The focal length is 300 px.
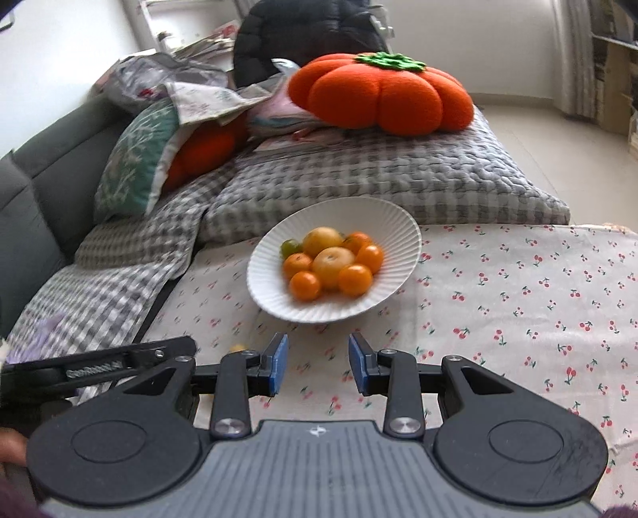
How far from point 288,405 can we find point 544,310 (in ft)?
0.95

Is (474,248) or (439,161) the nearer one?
(474,248)

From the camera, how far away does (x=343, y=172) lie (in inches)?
17.06

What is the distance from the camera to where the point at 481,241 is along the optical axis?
1.104 feet

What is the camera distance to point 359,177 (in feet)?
1.37

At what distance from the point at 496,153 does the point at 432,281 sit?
25.5cm

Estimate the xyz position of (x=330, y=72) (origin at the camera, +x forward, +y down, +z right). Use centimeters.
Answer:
(43.1, -34.2, 2.4)

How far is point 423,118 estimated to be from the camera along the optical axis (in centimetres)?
40.7

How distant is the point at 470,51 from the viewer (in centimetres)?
144.9

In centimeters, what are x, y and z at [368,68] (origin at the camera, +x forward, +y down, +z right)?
(42.6, -35.3, 9.0)

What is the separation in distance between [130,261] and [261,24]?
1092 millimetres

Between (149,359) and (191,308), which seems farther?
(191,308)

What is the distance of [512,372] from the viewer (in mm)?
221

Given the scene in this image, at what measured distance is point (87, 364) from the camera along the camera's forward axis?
11.9 centimetres

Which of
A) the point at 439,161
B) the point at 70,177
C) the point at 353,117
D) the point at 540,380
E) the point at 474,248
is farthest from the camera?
the point at 70,177

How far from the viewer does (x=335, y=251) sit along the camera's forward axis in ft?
1.10

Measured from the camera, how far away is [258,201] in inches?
18.13

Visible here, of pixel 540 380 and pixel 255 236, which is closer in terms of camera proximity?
pixel 540 380

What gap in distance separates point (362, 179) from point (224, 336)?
0.29 m

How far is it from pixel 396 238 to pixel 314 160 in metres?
0.23

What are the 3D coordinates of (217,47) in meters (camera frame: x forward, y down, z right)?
(1.049, -1.053, -0.469)

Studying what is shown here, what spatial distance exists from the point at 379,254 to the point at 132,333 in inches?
14.31

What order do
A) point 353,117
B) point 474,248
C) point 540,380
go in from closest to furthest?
point 540,380 → point 474,248 → point 353,117
